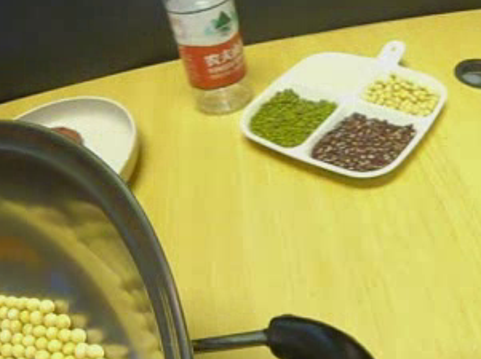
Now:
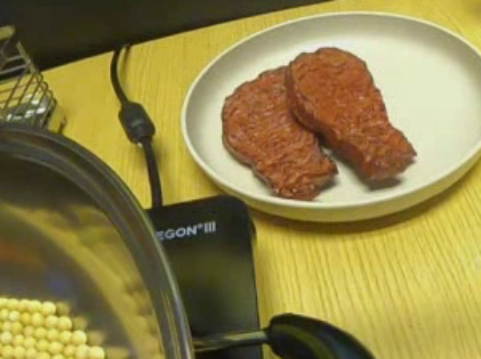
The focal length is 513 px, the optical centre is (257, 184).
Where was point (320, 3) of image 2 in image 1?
[94, 80]
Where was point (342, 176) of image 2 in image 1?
hidden
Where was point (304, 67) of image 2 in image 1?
hidden
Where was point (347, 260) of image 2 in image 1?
hidden
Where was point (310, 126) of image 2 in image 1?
hidden
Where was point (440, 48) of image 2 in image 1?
[124, 126]
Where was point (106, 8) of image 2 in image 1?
out of view
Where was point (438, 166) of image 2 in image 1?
hidden
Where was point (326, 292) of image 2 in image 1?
out of view
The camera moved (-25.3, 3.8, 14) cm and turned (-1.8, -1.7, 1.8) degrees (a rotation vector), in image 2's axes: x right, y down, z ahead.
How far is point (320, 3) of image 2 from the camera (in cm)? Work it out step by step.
Same point in image 1: (94, 80)
Lens distortion: too large to triangulate
Depth by eye ≈ 47.5 cm
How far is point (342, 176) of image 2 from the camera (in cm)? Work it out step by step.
Same point in image 1: hidden, so can't triangulate
Depth by eye ≈ 30.8 cm
